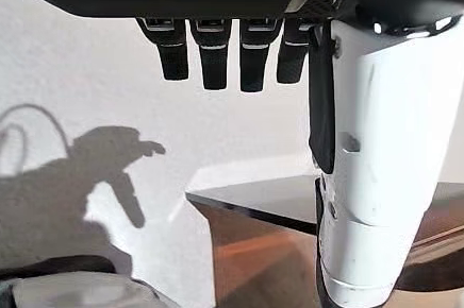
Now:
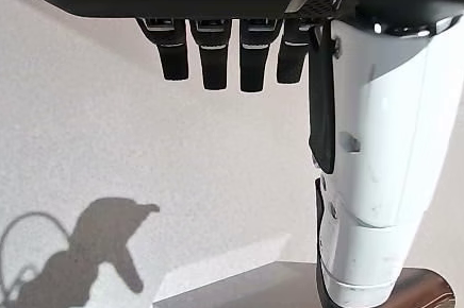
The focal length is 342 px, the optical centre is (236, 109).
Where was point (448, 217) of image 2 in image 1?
out of view
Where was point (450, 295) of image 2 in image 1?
out of view
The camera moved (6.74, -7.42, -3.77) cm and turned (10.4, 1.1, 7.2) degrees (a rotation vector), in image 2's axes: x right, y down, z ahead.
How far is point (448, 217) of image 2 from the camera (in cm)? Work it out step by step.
Same point in image 1: out of view, so can't triangulate
Estimated depth ≈ 96.9 cm
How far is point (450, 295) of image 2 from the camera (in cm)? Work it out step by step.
Same point in image 1: out of view, so can't triangulate
Estimated depth ≈ 38.9 cm
